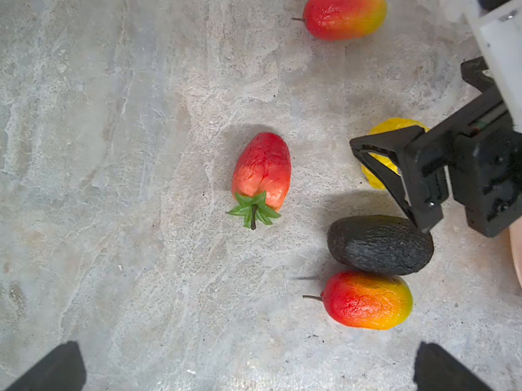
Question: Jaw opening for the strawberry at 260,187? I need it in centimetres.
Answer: Approx. 5.0 centimetres

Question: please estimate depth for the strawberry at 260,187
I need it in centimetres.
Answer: Approx. 30.3 centimetres

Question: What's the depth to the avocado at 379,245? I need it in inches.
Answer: Approx. 12.2 inches

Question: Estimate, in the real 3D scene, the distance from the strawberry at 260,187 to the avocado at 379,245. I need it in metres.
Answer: Approx. 0.115 metres

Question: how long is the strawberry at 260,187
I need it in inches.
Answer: Approx. 3.3 inches

